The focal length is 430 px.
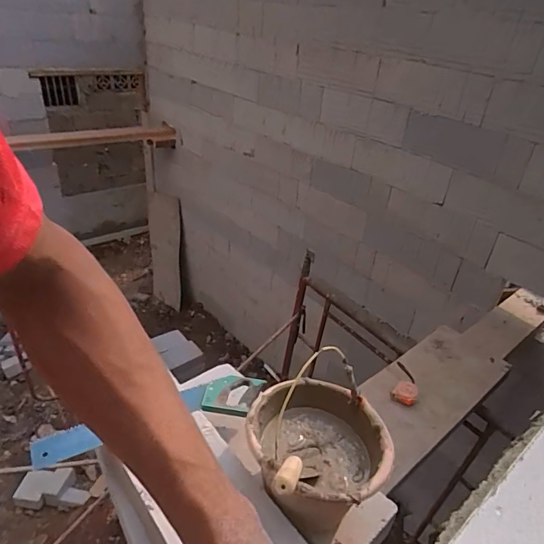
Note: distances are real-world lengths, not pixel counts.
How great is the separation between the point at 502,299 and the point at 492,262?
0.691 ft

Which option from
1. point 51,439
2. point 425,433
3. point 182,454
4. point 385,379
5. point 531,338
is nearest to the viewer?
point 182,454

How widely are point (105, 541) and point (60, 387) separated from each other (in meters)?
2.643

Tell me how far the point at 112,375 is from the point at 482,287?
7.667ft

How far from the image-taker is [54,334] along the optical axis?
300 millimetres

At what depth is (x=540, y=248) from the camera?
6.553 ft

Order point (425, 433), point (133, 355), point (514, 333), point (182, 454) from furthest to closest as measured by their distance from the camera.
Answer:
point (514, 333)
point (425, 433)
point (133, 355)
point (182, 454)

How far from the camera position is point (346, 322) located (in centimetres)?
205.8

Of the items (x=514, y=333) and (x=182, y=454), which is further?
(x=514, y=333)

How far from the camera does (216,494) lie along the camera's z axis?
272 mm

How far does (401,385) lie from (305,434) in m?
0.689

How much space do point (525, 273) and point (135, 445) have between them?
2.250 meters

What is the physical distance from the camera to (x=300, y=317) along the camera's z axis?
2.281 metres

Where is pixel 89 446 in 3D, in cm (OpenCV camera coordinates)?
(-36.6, 35.1, 85.5)

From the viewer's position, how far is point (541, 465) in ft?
1.519

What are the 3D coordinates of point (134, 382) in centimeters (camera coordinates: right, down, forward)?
(-9.5, 7.7, 29.5)

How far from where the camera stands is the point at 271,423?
0.946m

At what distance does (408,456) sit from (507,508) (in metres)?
1.006

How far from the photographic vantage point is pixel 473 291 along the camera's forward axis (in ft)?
7.595

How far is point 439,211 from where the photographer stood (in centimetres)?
229.6

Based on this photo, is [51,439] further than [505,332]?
No

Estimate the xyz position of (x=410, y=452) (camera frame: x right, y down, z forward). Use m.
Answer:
(0.437, 0.570, 1.348)

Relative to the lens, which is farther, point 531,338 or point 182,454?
point 531,338
